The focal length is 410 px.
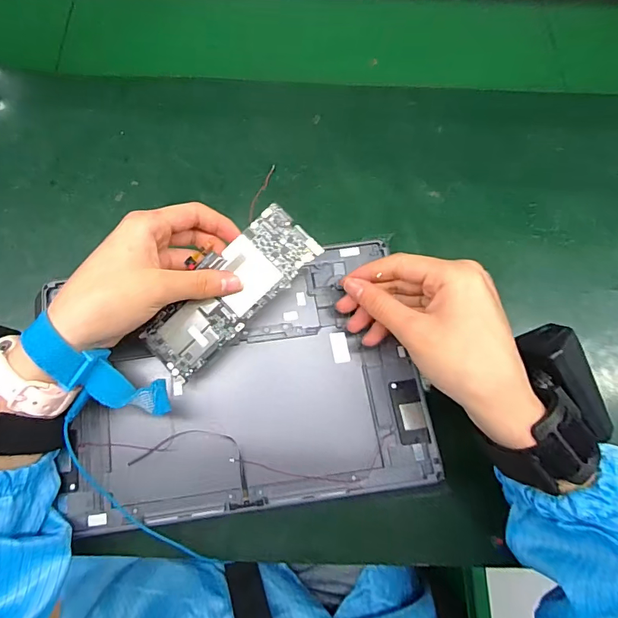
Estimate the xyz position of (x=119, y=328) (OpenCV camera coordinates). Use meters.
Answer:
(-0.106, 0.010, 0.218)

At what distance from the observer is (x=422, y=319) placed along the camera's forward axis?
0.253 metres

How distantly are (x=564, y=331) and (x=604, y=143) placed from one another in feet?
0.763

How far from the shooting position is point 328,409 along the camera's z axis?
299 millimetres

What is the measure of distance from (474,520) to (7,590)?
294 millimetres

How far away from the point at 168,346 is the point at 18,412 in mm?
90

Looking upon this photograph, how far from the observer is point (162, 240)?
0.785 feet

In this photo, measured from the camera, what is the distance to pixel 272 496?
277mm

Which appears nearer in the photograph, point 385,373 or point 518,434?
point 518,434

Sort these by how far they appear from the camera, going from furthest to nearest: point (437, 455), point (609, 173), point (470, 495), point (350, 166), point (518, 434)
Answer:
point (609, 173) → point (350, 166) → point (470, 495) → point (437, 455) → point (518, 434)

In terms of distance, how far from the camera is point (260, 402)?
293 millimetres

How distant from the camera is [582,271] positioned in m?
0.376

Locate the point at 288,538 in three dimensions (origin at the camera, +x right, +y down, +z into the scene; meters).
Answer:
(-0.018, 0.160, 0.315)

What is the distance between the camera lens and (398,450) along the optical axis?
0.298 metres

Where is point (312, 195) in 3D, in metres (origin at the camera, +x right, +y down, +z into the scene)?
(0.001, -0.101, 0.355)

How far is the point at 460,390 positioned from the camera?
246 millimetres

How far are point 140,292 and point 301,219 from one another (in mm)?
169

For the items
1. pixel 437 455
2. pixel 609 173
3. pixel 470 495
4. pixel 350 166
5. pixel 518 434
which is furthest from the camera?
pixel 609 173

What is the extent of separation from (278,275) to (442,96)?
25.9cm

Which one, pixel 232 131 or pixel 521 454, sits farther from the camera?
pixel 232 131

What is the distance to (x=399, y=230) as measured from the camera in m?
0.359

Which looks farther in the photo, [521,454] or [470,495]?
[470,495]

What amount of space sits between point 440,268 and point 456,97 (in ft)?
0.749
